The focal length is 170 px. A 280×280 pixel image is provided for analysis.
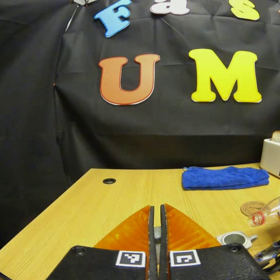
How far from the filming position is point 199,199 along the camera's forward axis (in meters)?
0.444

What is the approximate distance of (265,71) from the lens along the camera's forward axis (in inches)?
21.65

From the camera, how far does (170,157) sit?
718 millimetres

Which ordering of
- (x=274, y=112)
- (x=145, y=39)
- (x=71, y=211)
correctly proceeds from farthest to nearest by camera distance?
(x=145, y=39) → (x=274, y=112) → (x=71, y=211)

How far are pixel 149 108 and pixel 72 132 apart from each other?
0.418 metres

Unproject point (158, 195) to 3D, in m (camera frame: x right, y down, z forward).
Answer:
(0.056, 0.201, 0.490)

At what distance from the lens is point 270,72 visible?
0.543m

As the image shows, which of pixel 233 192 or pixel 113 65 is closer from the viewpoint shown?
pixel 233 192

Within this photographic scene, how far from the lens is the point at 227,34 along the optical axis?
22.70 inches

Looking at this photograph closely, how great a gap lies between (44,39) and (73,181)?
2.971ft

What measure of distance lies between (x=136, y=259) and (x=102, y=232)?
310mm

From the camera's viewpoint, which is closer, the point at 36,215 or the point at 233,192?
the point at 233,192

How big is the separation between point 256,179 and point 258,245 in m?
0.326

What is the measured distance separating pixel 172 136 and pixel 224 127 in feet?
0.766

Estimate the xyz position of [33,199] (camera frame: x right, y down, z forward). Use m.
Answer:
(-0.526, 0.323, 0.625)

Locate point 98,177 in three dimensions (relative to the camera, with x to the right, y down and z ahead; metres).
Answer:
(-0.176, 0.177, 0.650)

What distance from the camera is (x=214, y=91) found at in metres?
0.639

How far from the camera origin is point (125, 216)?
14.96 inches

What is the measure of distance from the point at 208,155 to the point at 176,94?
33.8 cm

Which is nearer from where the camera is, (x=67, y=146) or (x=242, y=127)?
(x=242, y=127)

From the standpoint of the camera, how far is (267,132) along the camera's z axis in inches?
23.45

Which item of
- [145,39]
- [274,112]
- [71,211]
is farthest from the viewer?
[145,39]

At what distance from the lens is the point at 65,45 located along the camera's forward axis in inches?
28.94
